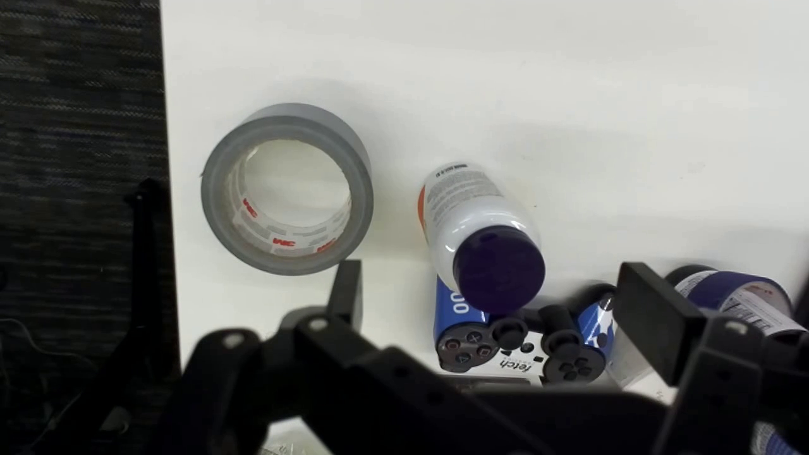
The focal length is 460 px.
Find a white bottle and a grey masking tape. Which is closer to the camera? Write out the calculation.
White bottle: pixel (481, 237), depth ≈ 23.8 cm
Grey masking tape: pixel (287, 250), depth ≈ 30.6 cm
Comparison: 23.8 < 30.6
Closer to the camera: white bottle
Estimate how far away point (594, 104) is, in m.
0.324
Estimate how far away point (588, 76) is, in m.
0.317
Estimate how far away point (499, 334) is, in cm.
32.7
